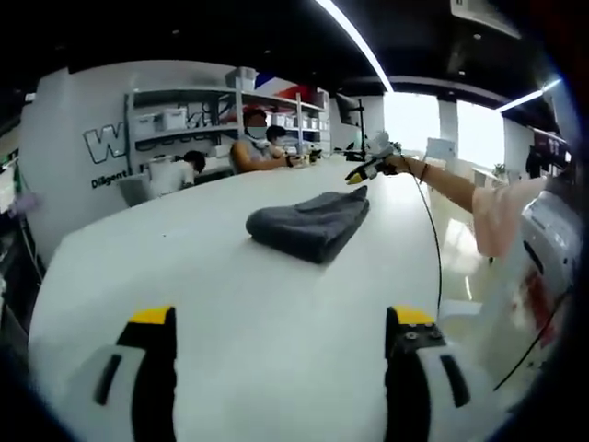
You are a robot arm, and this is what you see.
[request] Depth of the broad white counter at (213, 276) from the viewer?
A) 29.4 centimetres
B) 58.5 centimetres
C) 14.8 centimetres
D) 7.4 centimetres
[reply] A
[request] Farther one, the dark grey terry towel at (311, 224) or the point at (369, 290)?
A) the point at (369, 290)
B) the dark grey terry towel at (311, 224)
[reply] B
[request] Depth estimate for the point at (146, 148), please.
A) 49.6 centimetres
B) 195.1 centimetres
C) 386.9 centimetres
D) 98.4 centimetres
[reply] B
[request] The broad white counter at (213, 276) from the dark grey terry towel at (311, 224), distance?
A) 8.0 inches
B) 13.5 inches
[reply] A
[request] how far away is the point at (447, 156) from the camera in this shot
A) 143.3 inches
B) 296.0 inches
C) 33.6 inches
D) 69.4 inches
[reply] A
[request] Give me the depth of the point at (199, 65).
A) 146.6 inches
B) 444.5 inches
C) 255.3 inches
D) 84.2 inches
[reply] D
